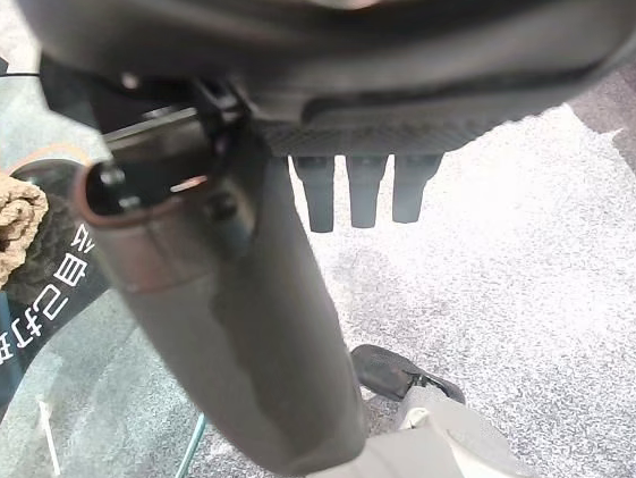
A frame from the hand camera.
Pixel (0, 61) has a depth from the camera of 863 mm.
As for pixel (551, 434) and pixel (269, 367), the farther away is pixel (551, 434).
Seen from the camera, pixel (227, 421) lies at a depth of 78 mm.
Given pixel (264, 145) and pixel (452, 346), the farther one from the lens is pixel (452, 346).
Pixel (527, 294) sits 527 mm from the camera.
